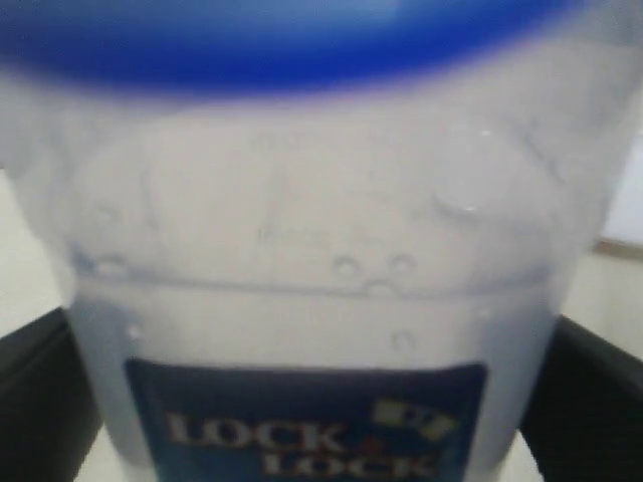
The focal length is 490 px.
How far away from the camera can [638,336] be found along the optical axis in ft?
0.71

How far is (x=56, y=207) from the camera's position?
0.30m

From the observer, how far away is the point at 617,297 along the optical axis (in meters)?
0.24

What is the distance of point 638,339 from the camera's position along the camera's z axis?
21.4cm

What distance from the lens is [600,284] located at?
0.810 feet

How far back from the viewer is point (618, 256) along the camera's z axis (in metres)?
0.27

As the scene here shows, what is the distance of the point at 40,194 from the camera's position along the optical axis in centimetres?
31.8

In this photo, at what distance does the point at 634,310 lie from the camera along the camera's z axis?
23.0cm

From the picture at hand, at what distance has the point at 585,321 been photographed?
0.22 meters
